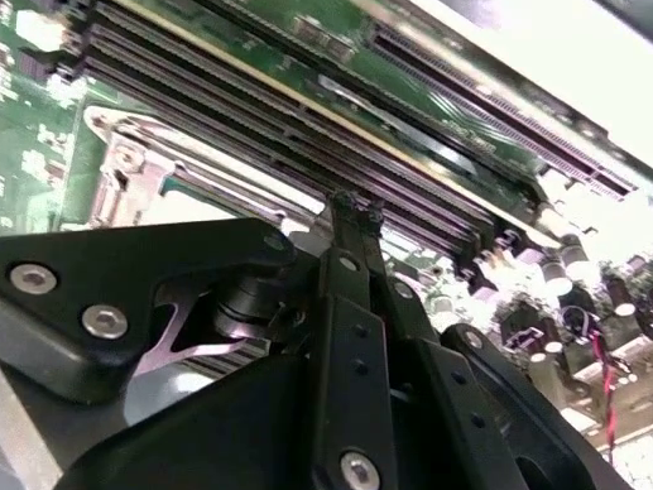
Along the viewing direction, how far away is the cpu cover seen at <134, 162>? Answer in millimeters.
=> 159
Measure how far the cpu cover seen at <134, 162> and the spot at <440, 95> are from each other. Answer in millimeters.
=> 96
Any idea how far the spot at <178, 155> is from the spot at <528, 430>? Answer in millimeters.
=> 123
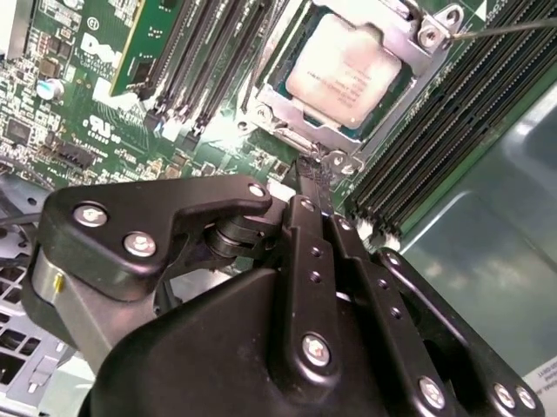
Along the viewing direction, how far away is the spot at <239, 110>? Answer in millimeters.
=> 175
Measure how far the spot at <420, 142> and the silver cpu cover seen at <410, 26> are from each other. Answer in millimeters.
=> 57
Any idea how far the spot at <398, 263> is from the spot at <393, 293>? Answer in millimeters.
=> 27
